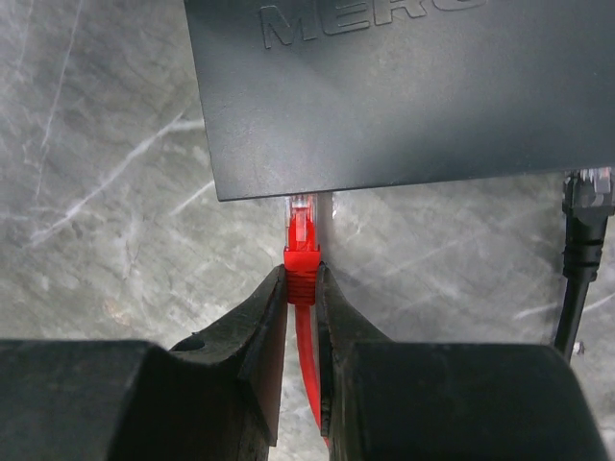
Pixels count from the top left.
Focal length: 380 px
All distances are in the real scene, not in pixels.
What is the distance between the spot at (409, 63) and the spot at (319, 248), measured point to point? ~7cm.
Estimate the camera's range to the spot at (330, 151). ~11cm.
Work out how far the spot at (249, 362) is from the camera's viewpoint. ~7cm.
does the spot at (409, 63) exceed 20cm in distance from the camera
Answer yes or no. No.
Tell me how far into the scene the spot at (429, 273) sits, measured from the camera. ~14cm.
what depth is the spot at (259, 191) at ~12cm.
